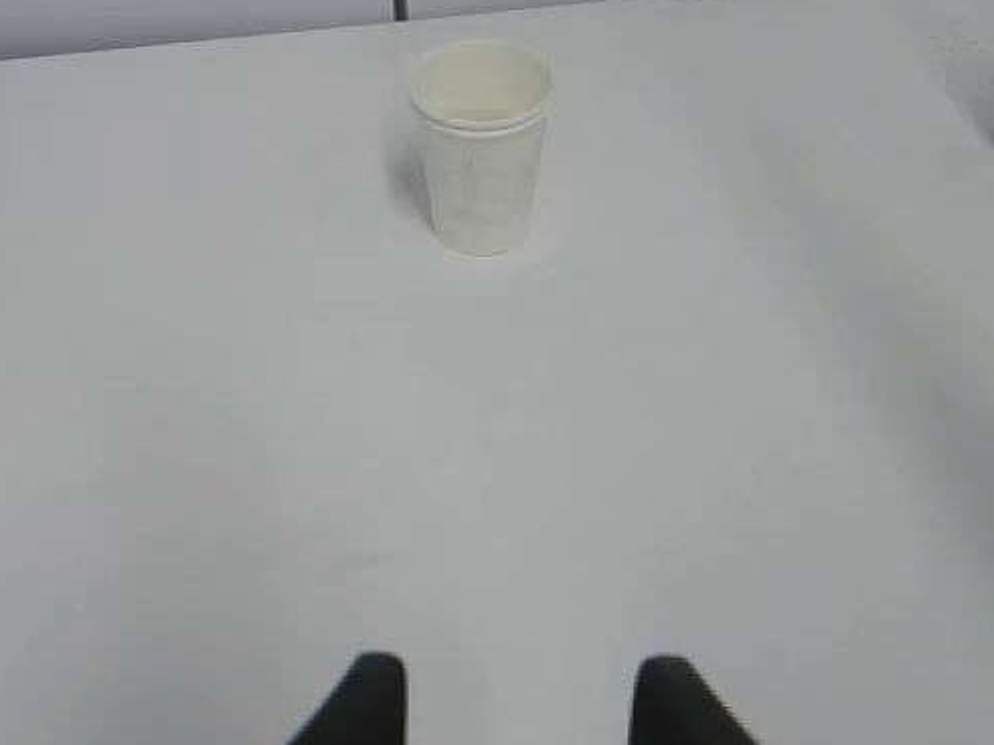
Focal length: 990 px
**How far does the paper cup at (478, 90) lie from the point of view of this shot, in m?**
0.506 m

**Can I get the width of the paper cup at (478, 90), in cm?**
5.7 cm

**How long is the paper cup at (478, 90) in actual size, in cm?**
10.3 cm

